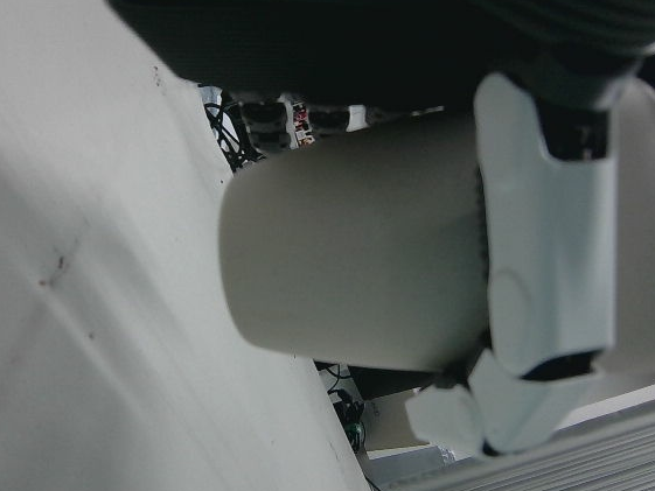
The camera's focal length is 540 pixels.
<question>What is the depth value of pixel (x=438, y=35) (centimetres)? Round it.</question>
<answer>8 centimetres.</answer>
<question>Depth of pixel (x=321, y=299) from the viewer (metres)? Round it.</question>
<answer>0.11 metres.</answer>
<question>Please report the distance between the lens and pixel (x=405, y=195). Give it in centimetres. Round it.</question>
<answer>10 centimetres.</answer>
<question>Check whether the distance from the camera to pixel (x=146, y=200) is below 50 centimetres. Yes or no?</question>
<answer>Yes.</answer>
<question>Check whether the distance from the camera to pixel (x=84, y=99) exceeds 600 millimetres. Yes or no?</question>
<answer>No.</answer>
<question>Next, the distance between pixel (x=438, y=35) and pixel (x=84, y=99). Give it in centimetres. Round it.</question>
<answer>27 centimetres.</answer>
